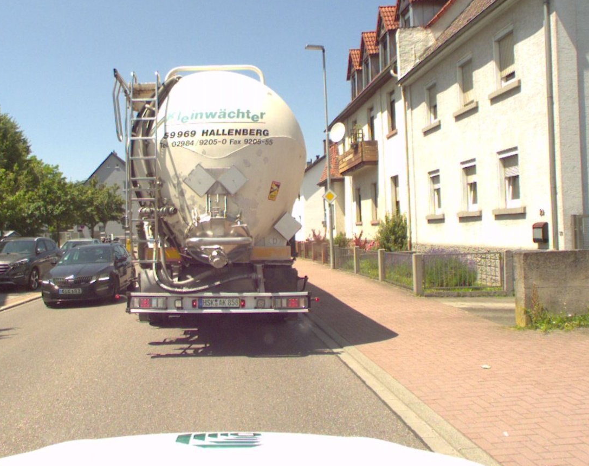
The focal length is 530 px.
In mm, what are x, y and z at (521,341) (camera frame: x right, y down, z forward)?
(2710, 1319, 7028)

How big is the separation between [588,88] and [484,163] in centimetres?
340

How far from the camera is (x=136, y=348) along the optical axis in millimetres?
6278

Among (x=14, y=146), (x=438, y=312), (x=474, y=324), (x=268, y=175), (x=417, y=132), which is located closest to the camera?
(x=268, y=175)

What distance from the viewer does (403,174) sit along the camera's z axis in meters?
21.1

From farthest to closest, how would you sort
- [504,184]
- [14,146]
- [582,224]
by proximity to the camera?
[14,146] → [504,184] → [582,224]

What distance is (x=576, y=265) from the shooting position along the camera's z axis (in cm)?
806

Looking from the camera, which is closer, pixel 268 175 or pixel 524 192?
pixel 268 175

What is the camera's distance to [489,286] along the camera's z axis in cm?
1298

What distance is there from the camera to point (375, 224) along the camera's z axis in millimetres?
24946

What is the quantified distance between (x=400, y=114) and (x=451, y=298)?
11.3m

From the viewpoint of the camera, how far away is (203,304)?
21.8 ft

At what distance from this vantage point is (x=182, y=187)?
21.8ft

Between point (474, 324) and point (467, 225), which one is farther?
point (467, 225)

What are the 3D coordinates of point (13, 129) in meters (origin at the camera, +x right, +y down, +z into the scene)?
(-24.15, -8.72, 41.73)

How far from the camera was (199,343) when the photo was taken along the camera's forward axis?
258 inches

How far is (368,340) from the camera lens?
757cm

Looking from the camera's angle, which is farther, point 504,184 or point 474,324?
point 504,184

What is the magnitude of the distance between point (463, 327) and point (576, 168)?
18.5ft

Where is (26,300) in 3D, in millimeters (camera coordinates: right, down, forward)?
(-7140, 1751, 12953)

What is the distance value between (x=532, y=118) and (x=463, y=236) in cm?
449

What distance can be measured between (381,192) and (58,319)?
1666cm

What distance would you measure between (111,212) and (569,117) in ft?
89.5
